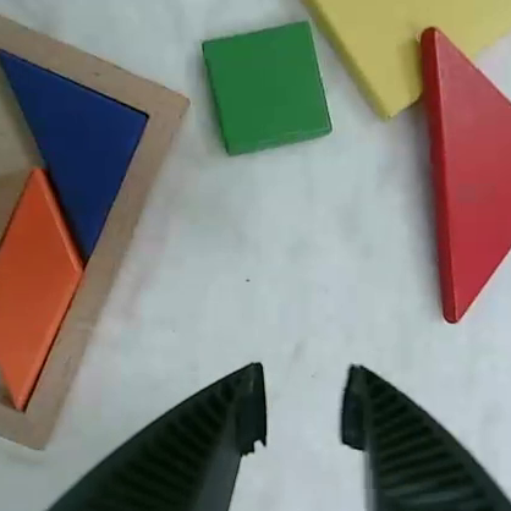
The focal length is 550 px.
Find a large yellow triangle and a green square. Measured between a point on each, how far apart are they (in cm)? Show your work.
Large yellow triangle: pixel (405, 43), depth ~ 18.2 cm
Green square: pixel (265, 88), depth ~ 17.7 cm
Difference in the image plane ~ 4.9 cm
Depth difference = 18.2 - 17.7 = 0.5 cm
Distance = sqrt(difference in the image plane**2 + depth difference**2) = sqrt(4.9**2 + 0.5**2) = 4.9 cm
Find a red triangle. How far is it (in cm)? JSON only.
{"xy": [481, 171], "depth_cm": 18.4}
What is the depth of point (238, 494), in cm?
19.3
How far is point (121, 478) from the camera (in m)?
0.090
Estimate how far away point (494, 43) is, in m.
0.192
